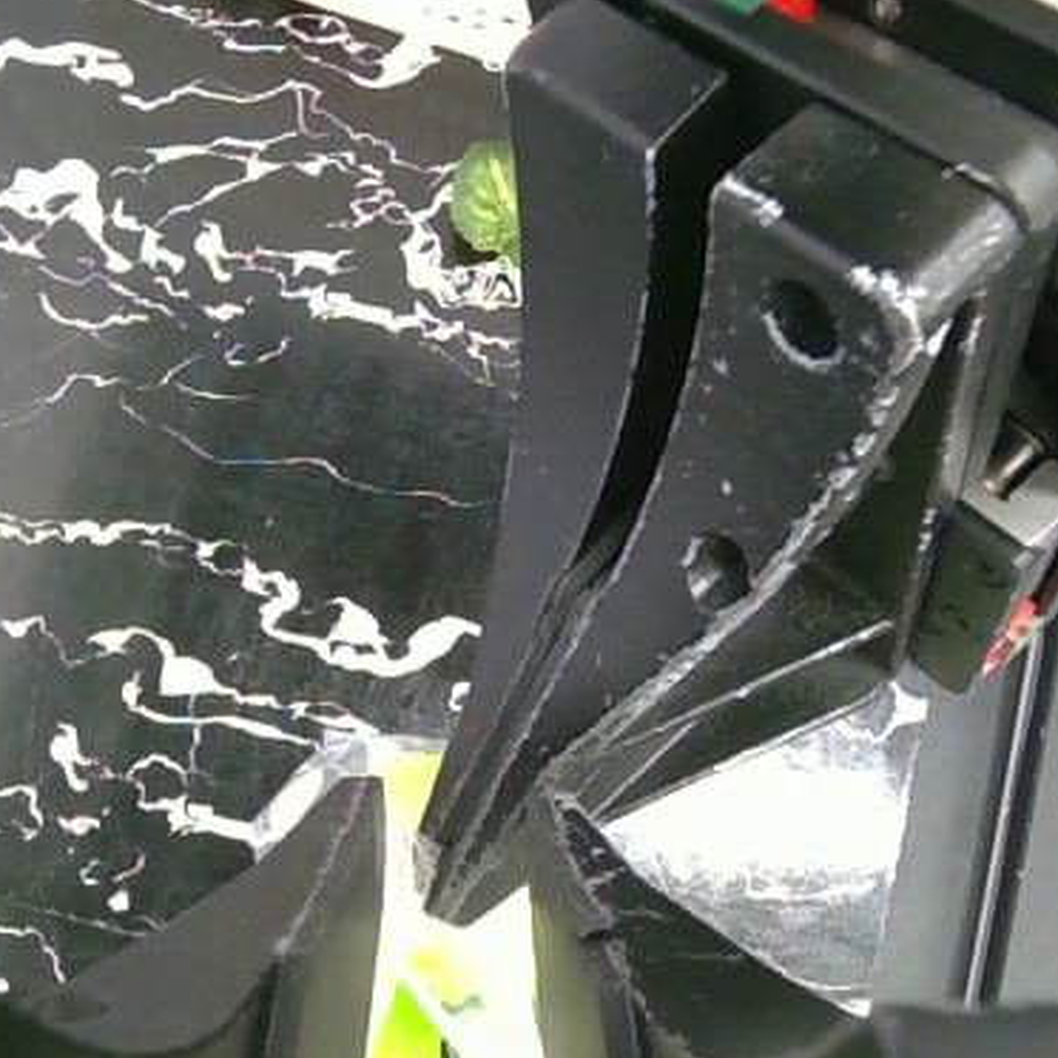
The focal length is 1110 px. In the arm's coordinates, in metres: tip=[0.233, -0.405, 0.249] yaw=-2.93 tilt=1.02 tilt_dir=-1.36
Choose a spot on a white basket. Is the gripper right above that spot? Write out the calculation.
White basket: at (473, 32)
Going straight down, the gripper lands at: (454, 816)
Offset right in the image ≈ 0.001 m
Offset up in the image ≈ 0.290 m
Image right, in the arm's axes = (cos(yaw), sin(yaw)) = (cos(-2.93), sin(-2.93)) = (-0.978, -0.210)
Image up, in the arm's axes = (-sin(yaw), cos(yaw)) = (0.210, -0.978)
Move = offset right × image right + offset up × image up = 0.001 × (-0.978, -0.210) + 0.290 × (0.210, -0.978) = (0.060, -0.284) m
Goal = tip + move = (0.233, -0.405) + (0.060, -0.284) = (0.293, -0.689) m
Distance to move = √(0.060² + (-0.284)²) = 0.290 m
Lined up (within 0.02 m)? 0.290 ≥ 0.02, so no
